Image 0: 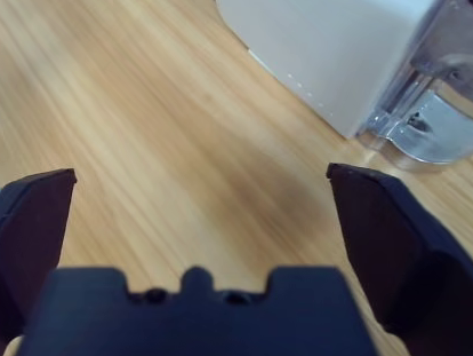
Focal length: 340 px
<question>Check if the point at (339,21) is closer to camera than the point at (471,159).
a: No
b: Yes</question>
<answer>b</answer>
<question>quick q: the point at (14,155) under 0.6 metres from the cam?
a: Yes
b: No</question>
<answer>a</answer>
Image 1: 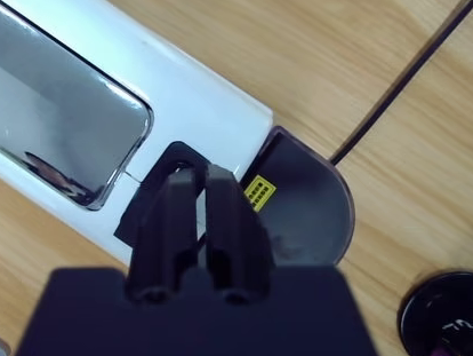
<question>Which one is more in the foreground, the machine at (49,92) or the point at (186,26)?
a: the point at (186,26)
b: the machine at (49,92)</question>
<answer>b</answer>
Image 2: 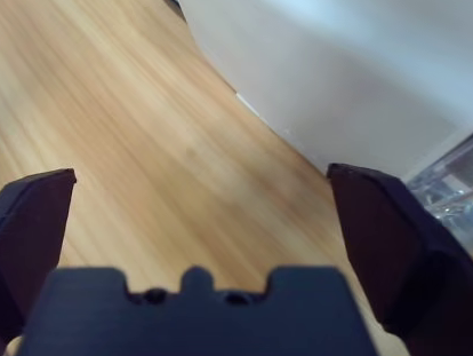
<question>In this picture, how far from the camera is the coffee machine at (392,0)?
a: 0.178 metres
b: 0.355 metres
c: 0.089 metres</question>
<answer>c</answer>
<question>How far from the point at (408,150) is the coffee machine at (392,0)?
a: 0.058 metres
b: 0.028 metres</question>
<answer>a</answer>
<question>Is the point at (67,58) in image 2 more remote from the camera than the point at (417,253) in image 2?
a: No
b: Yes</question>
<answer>b</answer>
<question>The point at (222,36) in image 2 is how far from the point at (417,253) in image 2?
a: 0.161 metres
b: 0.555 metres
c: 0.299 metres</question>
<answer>a</answer>
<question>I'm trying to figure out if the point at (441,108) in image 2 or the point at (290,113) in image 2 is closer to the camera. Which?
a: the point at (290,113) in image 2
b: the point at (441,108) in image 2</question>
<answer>b</answer>
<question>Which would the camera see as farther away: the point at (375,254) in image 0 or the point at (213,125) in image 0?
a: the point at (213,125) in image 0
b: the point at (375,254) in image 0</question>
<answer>a</answer>
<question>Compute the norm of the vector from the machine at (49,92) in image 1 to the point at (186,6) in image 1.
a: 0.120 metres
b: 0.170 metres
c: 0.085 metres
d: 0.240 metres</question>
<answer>d</answer>
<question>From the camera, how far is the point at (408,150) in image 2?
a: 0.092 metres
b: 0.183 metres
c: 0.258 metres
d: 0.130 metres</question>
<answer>d</answer>
